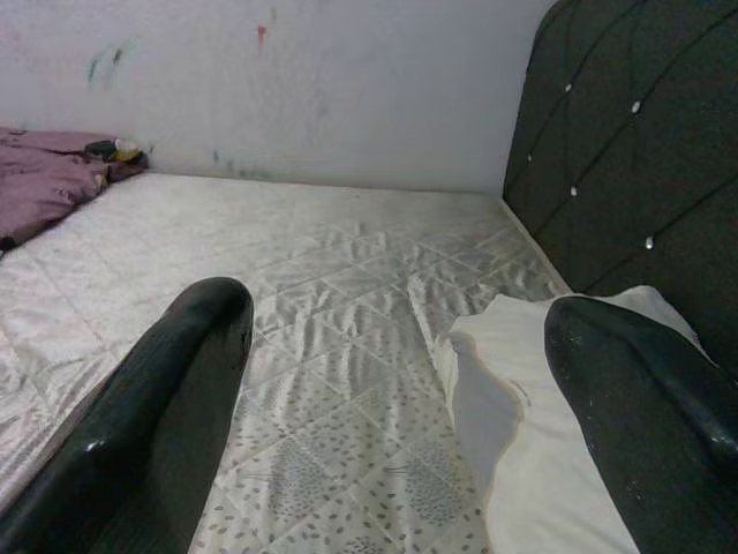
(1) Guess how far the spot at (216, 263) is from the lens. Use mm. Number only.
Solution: 925
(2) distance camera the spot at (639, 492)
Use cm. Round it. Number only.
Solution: 7
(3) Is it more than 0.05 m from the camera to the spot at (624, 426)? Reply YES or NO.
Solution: YES
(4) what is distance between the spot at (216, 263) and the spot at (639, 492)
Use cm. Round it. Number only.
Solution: 92
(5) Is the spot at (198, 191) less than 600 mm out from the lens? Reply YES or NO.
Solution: NO
